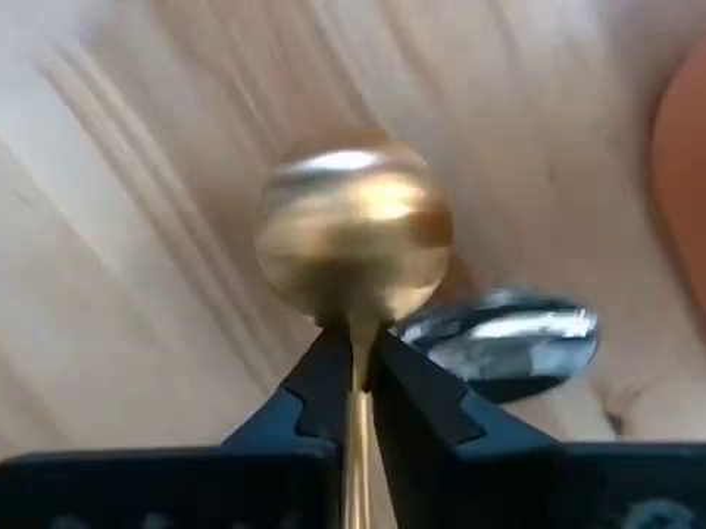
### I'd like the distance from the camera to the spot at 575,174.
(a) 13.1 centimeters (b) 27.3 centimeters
(a)

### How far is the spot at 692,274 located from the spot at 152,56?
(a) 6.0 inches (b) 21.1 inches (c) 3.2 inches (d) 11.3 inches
(a)

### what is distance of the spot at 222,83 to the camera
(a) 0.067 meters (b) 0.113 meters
(b)

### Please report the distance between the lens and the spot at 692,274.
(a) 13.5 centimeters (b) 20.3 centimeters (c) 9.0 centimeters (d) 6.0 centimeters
(a)

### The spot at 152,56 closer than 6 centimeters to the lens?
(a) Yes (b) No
(b)

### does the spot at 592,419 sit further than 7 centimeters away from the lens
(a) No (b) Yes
(b)

